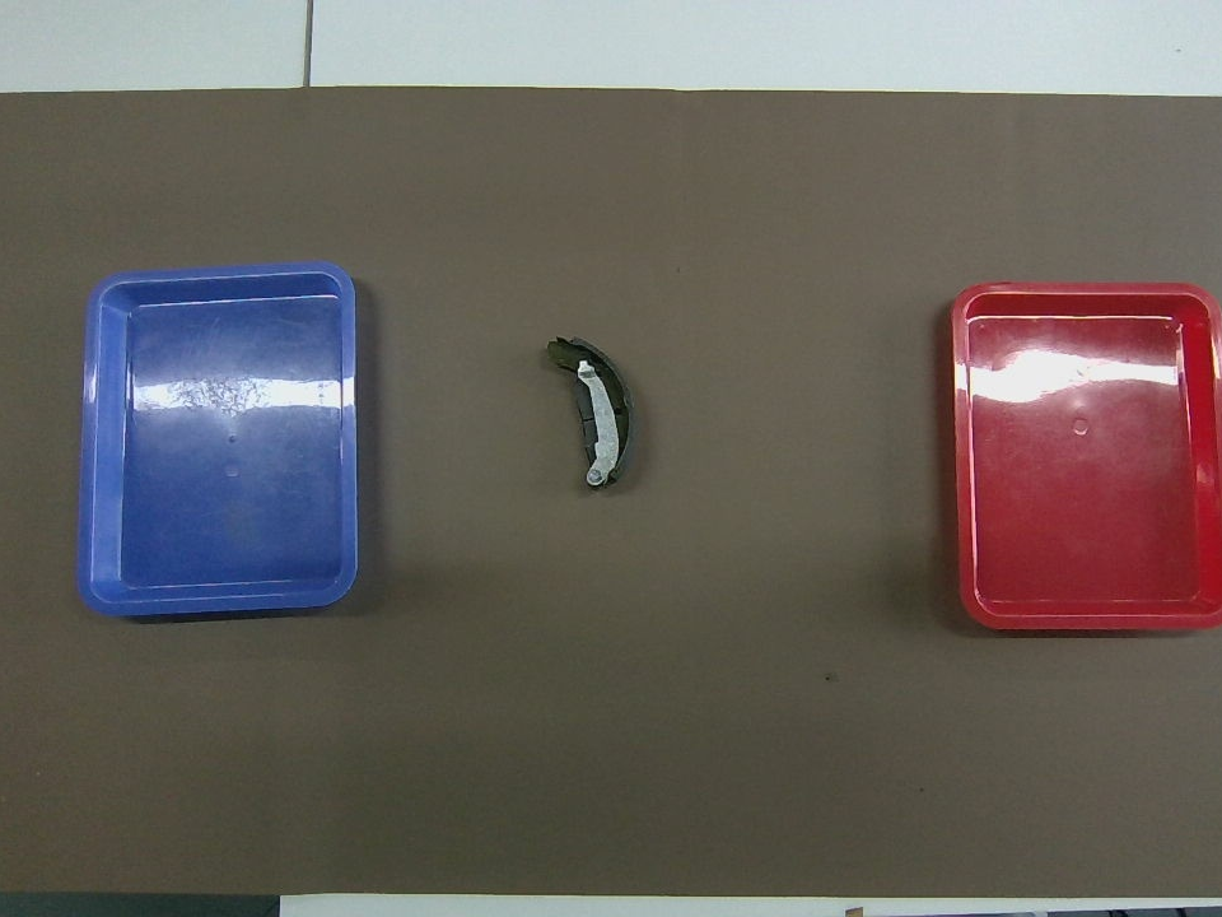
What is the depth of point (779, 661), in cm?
83.8
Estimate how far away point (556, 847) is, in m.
0.81
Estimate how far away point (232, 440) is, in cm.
85.4
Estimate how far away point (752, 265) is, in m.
0.88
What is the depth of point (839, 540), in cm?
84.7
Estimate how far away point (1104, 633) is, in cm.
83.3
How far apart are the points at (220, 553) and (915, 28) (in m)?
0.88
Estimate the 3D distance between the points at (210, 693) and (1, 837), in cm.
22.9
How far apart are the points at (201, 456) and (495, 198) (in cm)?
38.6
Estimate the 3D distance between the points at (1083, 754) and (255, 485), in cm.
83.4
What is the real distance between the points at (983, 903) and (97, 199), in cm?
111.0
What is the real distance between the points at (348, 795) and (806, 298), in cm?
65.0
